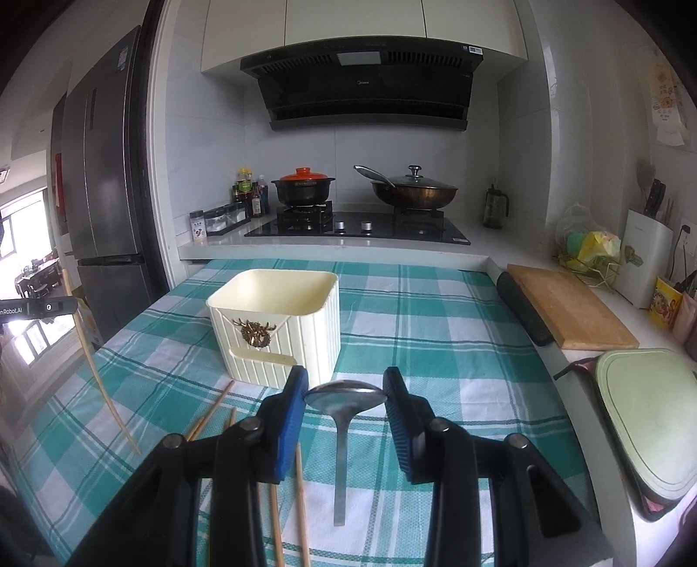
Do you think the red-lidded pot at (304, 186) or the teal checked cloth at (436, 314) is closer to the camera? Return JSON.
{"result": "teal checked cloth"}
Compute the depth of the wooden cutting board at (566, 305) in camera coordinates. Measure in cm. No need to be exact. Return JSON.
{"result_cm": 37}
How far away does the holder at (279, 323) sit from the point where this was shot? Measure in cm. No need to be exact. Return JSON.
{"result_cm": 29}
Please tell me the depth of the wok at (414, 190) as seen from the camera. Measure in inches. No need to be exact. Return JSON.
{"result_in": 31}
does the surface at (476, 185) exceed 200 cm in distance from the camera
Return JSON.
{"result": false}
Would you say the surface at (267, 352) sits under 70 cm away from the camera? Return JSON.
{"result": true}
